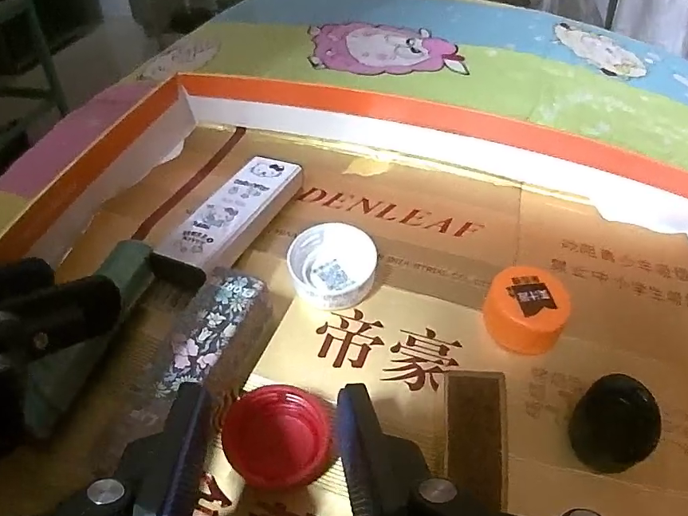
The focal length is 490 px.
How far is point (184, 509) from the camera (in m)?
0.082
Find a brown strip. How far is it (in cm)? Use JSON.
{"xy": [477, 442], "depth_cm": 11.4}
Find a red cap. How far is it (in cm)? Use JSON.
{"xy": [278, 438], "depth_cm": 13.4}
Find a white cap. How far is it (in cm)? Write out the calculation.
Location: (334, 270)
Opposite edges: (286, 266), (378, 266)
Span in the image = 378 - 286 = 92 px
Real span ~ 3.1 cm
Distance = focal length * real span / span in the image = 490 * 3.1 / 92 = 16.5 cm
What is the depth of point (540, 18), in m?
0.370
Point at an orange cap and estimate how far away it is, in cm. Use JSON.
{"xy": [525, 310], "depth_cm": 14.2}
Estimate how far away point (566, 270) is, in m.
0.170
